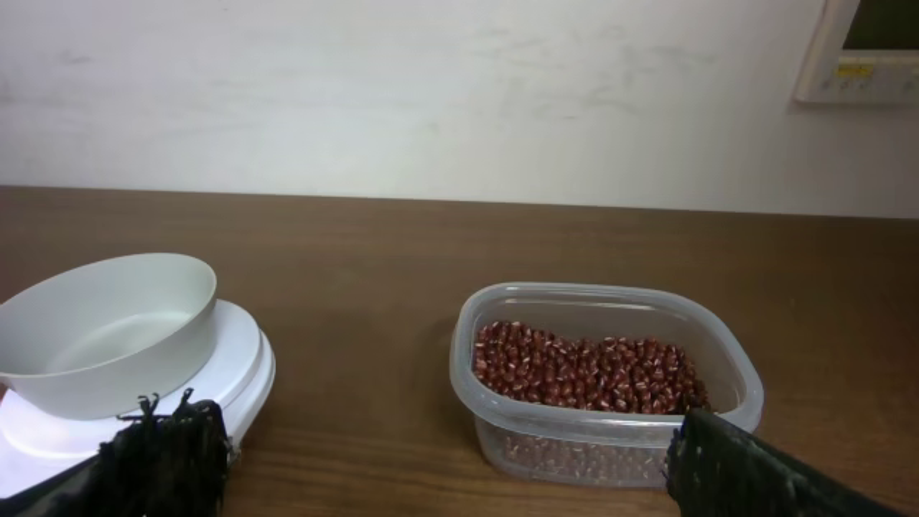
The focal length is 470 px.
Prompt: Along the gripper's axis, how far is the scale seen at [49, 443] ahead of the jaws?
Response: 4.3 inches

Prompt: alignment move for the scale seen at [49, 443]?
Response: left 8.6 inches, down 4.8 inches

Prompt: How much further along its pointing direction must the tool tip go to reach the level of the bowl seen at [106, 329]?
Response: 7.7 inches

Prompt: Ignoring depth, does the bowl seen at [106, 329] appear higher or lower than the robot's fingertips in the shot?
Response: higher

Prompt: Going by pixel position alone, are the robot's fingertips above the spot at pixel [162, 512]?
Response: yes

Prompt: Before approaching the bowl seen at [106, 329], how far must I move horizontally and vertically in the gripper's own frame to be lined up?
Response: left 9.5 inches, down 4.2 inches

